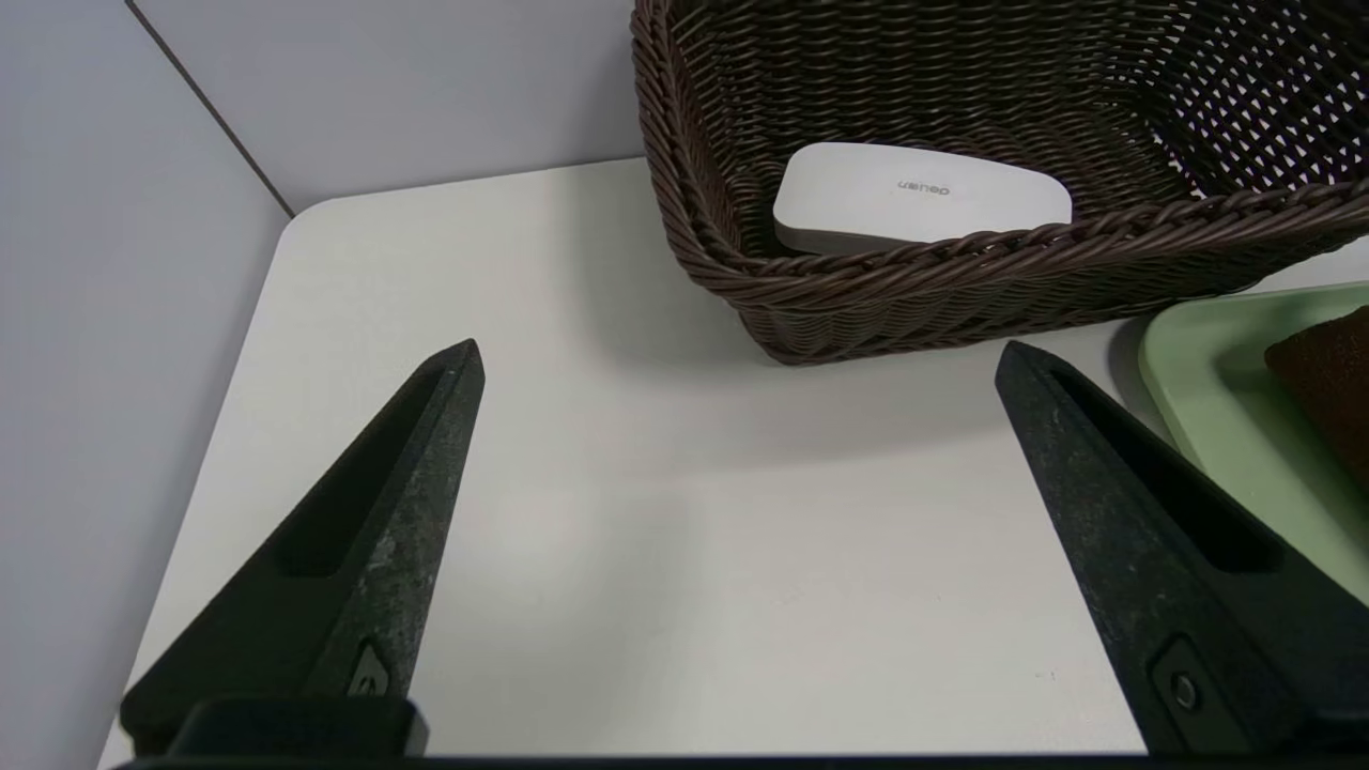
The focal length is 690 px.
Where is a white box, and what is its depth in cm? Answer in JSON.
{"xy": [920, 198], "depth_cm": 30.5}
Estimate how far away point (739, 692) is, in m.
0.24
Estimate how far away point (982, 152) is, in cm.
37.0
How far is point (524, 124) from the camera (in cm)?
39.3
